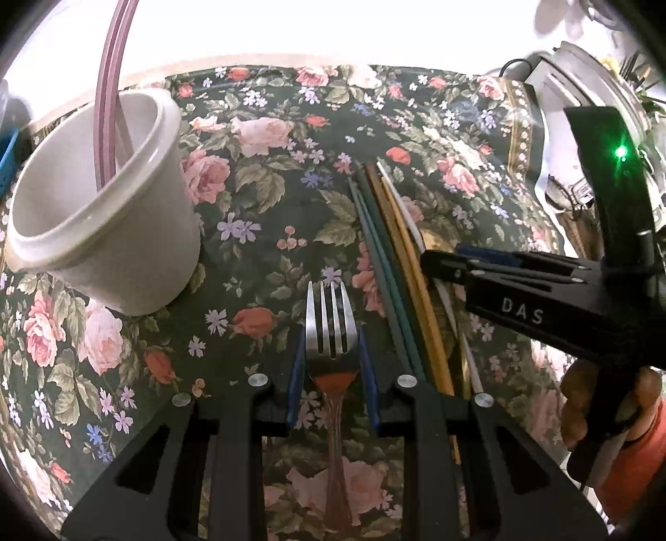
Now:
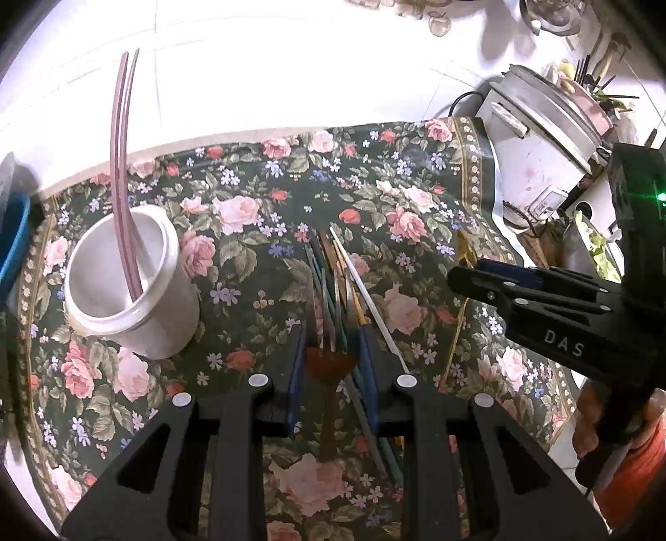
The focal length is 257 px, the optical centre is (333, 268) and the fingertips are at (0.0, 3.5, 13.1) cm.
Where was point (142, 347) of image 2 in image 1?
[117, 299]
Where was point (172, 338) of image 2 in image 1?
[156, 284]
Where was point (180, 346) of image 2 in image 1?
[168, 297]
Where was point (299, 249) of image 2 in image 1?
[340, 181]
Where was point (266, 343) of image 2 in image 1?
[292, 300]
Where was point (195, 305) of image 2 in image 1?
[194, 238]
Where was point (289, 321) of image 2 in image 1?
[326, 271]
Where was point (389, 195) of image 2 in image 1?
[438, 143]
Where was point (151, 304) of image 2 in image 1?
[111, 209]
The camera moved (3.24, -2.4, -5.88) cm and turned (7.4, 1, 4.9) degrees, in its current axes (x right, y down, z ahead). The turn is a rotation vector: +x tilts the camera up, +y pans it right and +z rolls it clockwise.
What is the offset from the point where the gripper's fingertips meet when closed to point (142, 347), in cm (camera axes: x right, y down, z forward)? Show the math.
Same point in image 1: (117, 299)
Lens distortion: large, but it mostly cancels out here
Without the rotation = (117, 299) rotated by (-7.4, -1, -4.9) degrees = (108, 354)
Shift in x = 108 - 142 = -34 px
Pixels from centre = 108 - 333 = -225 px
Depth = (focal length * move right - pixels from centre * move ahead) / shift = (257 * 3.24 - (-225) * (-5.88)) / (-34) = (832.68 - 1323) / (-34) = -490.32 / (-34) = 14.4 cm
Right of the camera: about -14.1 cm
Down from the camera: about 5.8 cm
From the fingertips = (right, down, depth) - fingertips = (-14.1, 5.8, 14.4) - (0.0, 3.5, 13.1) = (-14.1, 2.3, 1.3) cm
Between the fingers? no
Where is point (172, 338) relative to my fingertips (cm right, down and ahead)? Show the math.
Same point in image 1: (156, 284)
Lens distortion: too large to triangulate
Estimated depth: about 15.4 cm
Right of the camera: about -11.7 cm
Down from the camera: about 5.1 cm
From the fingertips = (right, down, depth) - fingertips = (-11.7, 5.1, 15.4) - (0.0, 3.5, 13.1) = (-11.7, 1.6, 2.3) cm
Between the fingers? no
